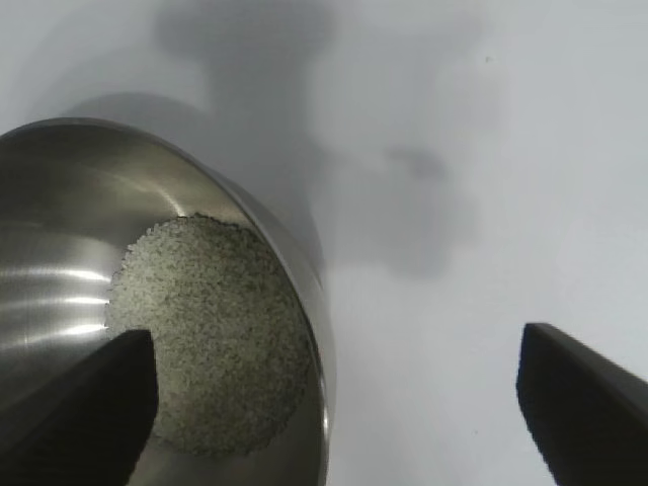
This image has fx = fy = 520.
whats closer to the camera point x=557, y=272 or point x=196, y=137 Answer: Between point x=196, y=137 and point x=557, y=272, the nearer to the camera turns out to be point x=557, y=272.
From this vantage point, how far off is point x=479, y=372 (cm)? Answer: Seen from the camera, point x=479, y=372 lies at a depth of 22.8 centimetres.
How far is point x=334, y=114 from point x=479, y=372 (cm)? Answer: As the crow flies, point x=334, y=114 to point x=479, y=372 is 13.3 centimetres.
What's the straight distance from point x=279, y=369 over to point x=248, y=314 (cm)? Answer: In the real scene, point x=279, y=369 and point x=248, y=314 are separated by 3.0 centimetres, point to point.
What is the true 3D distance from point x=196, y=137 to point x=557, y=272 (cm)? Answer: The Euclidean distance from point x=196, y=137 to point x=557, y=272 measures 18.0 centimetres.
Estimate the camera's range to point x=248, y=314. Give it in cm. Answer: Seen from the camera, point x=248, y=314 lies at a depth of 24.7 centimetres.
